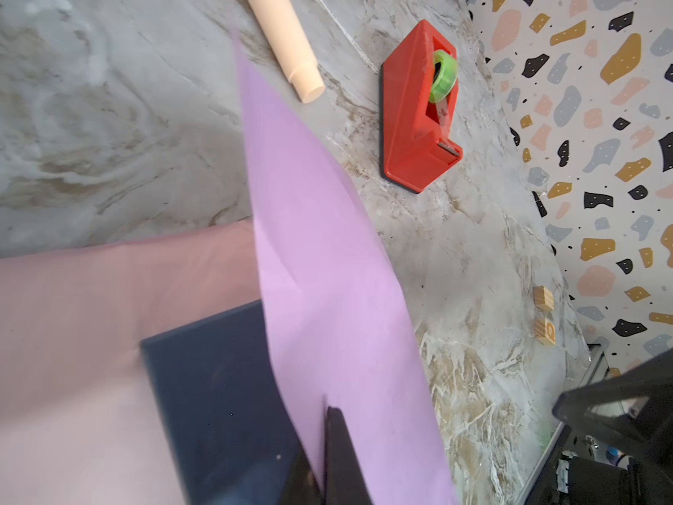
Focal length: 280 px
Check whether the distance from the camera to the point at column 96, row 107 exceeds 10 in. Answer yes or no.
No

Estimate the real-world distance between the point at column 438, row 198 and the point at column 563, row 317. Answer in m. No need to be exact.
0.35 m

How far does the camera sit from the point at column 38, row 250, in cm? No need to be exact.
15 cm

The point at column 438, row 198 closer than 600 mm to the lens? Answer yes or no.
Yes

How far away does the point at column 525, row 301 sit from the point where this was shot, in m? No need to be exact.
0.44 m

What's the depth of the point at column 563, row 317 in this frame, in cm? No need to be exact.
51 cm

